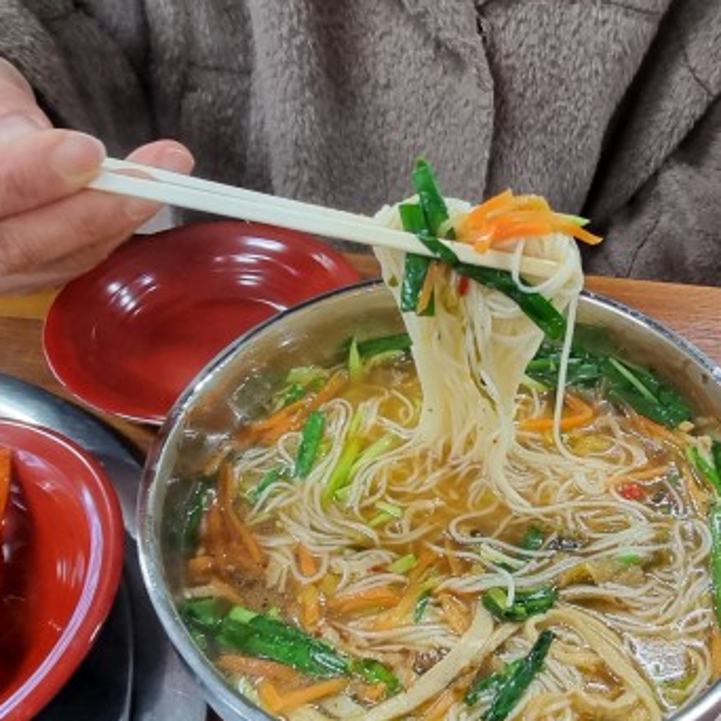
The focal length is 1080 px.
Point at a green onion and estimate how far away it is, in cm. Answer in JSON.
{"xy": [281, 644], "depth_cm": 30.9}
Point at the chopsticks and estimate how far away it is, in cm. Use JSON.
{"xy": [171, 186], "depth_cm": 32.9}
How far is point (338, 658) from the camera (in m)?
0.309
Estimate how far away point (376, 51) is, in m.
0.457
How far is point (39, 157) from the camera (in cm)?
32.1
